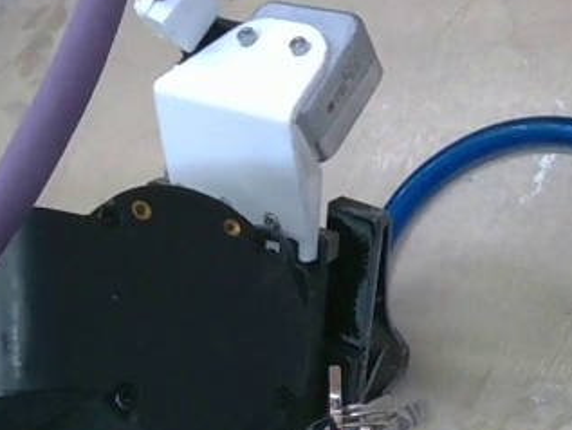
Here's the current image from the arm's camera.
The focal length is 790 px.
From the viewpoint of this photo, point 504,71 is 0.372 m away.
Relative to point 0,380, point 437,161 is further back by 0.238 m.
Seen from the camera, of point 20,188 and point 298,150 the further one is point 298,150.
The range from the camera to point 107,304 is 0.142 m.
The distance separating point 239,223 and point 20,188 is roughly 0.052 m.
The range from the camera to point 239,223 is 0.168 m.
